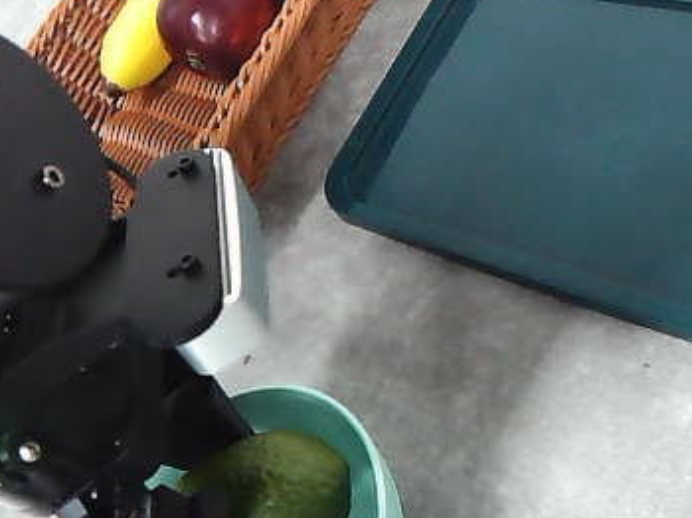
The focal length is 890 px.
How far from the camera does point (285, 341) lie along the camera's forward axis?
1.441 feet

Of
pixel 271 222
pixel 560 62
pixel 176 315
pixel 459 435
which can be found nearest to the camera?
pixel 176 315

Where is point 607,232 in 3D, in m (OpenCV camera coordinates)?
(0.113, -0.012, 0.377)

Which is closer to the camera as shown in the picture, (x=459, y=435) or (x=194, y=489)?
(x=194, y=489)

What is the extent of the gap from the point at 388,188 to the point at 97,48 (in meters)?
0.234

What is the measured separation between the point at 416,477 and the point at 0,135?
0.227m

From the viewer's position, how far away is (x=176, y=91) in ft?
1.845

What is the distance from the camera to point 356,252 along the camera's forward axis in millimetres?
445

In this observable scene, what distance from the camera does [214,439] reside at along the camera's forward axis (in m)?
0.308

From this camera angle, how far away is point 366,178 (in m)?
0.463

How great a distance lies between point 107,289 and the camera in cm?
24.1

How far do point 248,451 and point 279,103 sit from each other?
0.792 feet

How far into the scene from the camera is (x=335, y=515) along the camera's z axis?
30.4 centimetres

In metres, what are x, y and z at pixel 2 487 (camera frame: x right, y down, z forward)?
(-0.085, 0.058, 0.229)

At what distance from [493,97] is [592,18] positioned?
6.1cm

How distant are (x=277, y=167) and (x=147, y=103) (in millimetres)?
117

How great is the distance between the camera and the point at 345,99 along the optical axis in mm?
504

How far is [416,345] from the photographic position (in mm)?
401

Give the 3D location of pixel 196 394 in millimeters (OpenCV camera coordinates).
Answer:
(-49, 45, 298)

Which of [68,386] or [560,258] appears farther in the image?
[560,258]

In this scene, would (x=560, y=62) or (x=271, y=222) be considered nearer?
(x=560, y=62)

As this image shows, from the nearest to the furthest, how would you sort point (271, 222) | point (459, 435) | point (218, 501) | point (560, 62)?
point (218, 501) → point (459, 435) → point (560, 62) → point (271, 222)

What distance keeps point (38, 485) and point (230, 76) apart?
1.075ft
